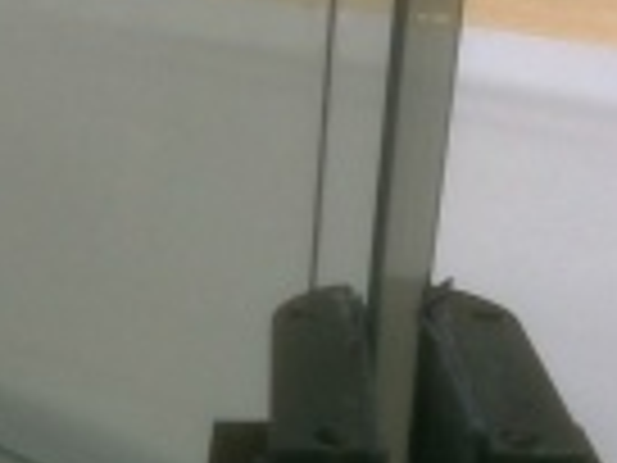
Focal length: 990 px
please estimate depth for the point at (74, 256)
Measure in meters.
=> ~0.151 m
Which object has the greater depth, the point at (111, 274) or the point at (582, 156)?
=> The point at (582, 156)
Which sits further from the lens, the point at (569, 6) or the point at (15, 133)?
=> The point at (569, 6)
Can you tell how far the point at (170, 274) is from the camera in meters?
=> ~0.140 m
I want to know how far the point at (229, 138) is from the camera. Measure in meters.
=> ~0.130 m
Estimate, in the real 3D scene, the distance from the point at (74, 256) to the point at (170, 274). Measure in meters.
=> ~0.020 m
